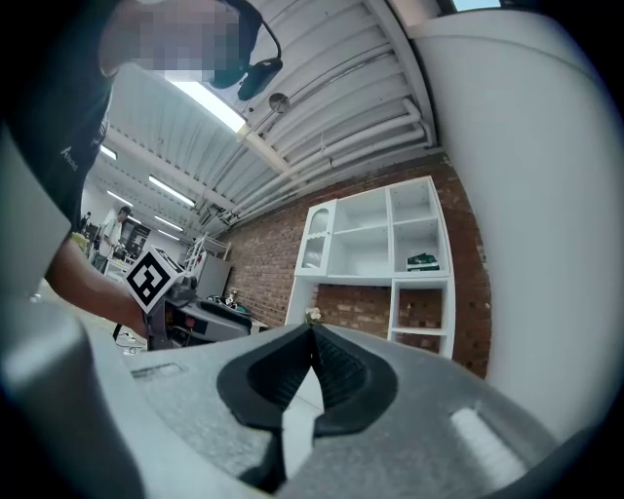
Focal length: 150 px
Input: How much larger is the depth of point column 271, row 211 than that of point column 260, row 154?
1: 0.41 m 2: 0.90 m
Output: 2
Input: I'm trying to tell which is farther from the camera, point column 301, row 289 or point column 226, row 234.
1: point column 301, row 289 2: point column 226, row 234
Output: 2
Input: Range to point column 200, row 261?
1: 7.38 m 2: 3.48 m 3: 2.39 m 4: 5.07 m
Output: 3
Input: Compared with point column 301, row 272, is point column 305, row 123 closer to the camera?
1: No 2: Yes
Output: 1
